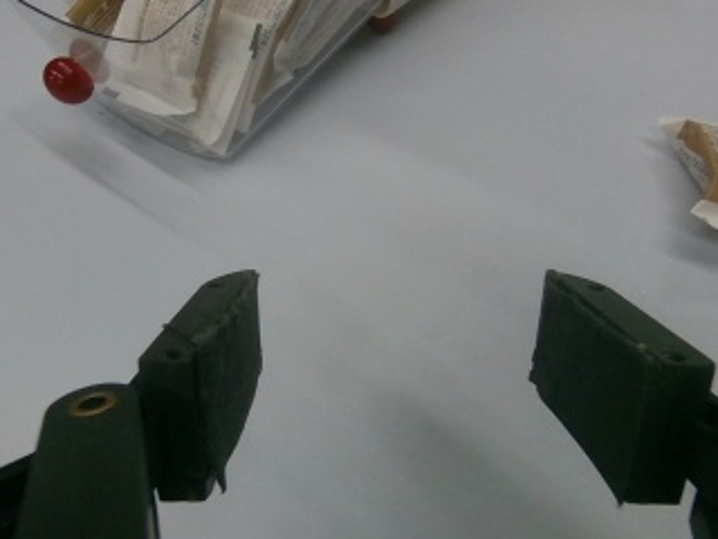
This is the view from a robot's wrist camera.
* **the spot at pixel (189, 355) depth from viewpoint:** 68mm
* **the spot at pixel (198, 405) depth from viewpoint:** 68mm
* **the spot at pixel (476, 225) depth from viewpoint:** 178mm
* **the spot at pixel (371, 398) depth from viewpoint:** 144mm
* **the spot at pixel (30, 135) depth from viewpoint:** 218mm
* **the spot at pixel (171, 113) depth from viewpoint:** 184mm
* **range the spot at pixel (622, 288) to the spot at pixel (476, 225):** 52mm
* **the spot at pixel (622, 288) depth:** 161mm
